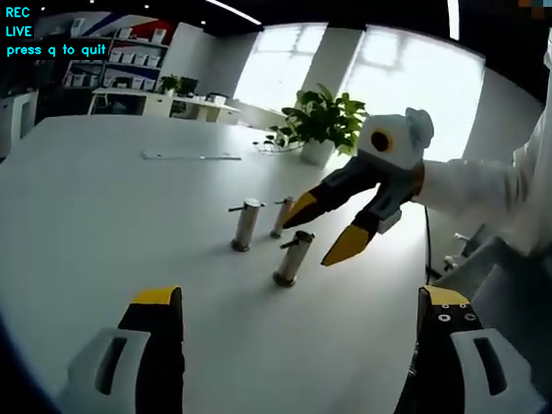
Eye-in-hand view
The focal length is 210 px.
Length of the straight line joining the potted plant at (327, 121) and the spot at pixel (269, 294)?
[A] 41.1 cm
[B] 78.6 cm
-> B
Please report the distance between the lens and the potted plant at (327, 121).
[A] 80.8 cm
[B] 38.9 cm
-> A
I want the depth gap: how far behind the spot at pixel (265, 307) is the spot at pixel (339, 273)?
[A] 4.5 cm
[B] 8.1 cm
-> B
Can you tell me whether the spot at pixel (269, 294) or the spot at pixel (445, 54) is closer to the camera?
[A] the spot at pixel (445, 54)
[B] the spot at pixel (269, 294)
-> B
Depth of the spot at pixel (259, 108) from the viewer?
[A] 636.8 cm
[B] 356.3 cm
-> B
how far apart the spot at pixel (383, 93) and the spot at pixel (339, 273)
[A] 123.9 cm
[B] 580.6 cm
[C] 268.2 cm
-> C
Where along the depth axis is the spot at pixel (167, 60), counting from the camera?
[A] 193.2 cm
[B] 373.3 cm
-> B
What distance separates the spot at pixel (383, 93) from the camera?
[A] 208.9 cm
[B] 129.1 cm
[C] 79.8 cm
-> A
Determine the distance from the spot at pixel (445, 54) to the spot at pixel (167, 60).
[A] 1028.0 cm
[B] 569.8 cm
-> B
